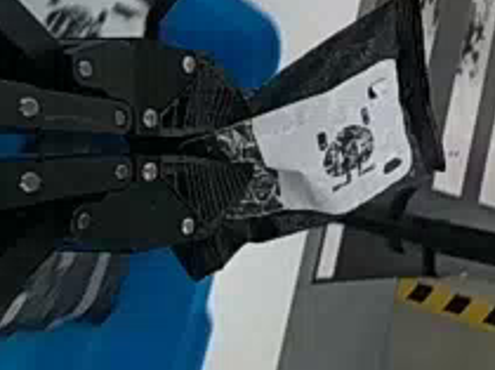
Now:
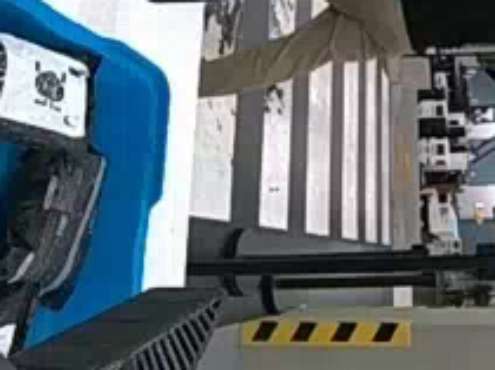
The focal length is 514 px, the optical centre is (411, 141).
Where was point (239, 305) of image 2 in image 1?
[399, 262]
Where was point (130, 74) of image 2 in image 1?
[227, 24]
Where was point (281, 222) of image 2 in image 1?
[455, 188]
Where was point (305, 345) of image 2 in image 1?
[456, 318]
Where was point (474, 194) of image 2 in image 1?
out of view
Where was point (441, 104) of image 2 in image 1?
out of view
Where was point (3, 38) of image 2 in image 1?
out of view
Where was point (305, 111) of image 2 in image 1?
out of view
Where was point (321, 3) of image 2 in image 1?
out of view
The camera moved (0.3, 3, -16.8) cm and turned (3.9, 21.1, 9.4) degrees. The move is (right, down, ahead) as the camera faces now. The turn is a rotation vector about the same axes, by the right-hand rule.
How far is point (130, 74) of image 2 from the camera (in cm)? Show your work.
In image 1: (227, 24)
Lens distortion: small
Corrected for the turn = (227, 24) rotated by (-3.9, -21.1, -9.4) degrees = (-47, 93)
Shift in x = -47 − 130 = -177 px
Pixels from centre = -47 − 411 = -458 px
Depth = (focal length × move right − pixels from centre × move ahead) / shift = (514 × 0.3 − (-458) × (-16.8)) / (-177) = (154.2 − 7694.4) / (-177) = -7540.2 / (-177) = 42.6 cm
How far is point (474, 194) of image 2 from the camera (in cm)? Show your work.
In image 1: out of view, so can't triangulate
Depth by eye ≈ 1253.6 cm
